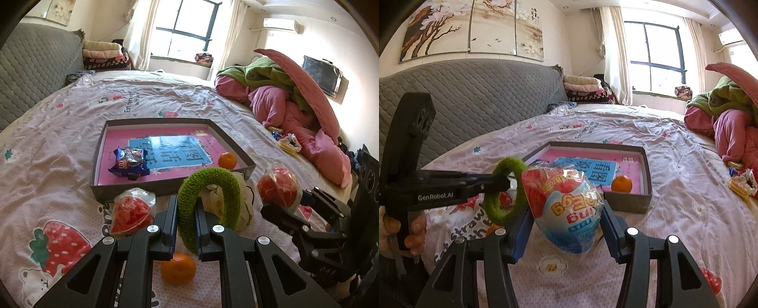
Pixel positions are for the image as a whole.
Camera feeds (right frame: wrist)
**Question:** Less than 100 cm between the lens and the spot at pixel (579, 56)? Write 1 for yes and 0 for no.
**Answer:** 0

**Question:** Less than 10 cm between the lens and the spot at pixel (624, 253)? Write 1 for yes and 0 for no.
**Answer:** 1

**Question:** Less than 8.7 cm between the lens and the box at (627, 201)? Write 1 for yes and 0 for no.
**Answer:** 0

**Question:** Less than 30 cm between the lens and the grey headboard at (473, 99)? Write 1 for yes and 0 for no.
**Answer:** 0

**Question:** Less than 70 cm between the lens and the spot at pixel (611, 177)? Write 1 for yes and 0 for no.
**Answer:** 1

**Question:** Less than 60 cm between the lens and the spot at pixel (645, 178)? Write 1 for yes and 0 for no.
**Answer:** 1

